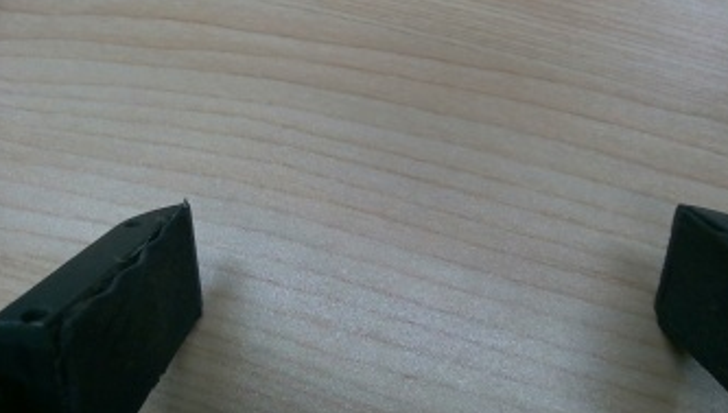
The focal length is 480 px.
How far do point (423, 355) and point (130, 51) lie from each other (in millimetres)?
109

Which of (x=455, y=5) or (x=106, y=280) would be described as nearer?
(x=106, y=280)

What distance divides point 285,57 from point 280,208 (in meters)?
0.044

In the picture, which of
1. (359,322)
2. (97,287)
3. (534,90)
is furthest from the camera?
(534,90)

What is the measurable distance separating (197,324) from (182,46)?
75mm

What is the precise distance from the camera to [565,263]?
10.0 centimetres

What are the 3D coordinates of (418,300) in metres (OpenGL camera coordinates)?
(0.011, -0.019, -0.099)

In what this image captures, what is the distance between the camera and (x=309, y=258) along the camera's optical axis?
0.103 meters

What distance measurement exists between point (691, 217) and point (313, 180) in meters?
0.075

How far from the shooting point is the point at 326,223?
0.106m

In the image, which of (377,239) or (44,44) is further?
(44,44)

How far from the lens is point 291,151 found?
0.114m

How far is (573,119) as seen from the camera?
114mm

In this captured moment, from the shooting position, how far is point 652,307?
0.096 metres

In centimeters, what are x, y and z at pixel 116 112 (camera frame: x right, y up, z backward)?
(-6.2, 2.4, -12.1)

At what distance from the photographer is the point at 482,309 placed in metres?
0.097

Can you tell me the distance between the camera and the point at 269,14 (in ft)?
0.436

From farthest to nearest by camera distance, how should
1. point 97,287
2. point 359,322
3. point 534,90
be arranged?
point 534,90, point 359,322, point 97,287

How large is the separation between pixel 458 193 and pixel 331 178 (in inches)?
1.16

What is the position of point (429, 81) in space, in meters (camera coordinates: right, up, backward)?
(0.017, 0.032, -0.121)

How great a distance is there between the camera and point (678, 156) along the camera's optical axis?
0.109 metres

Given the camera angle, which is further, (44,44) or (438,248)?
(44,44)
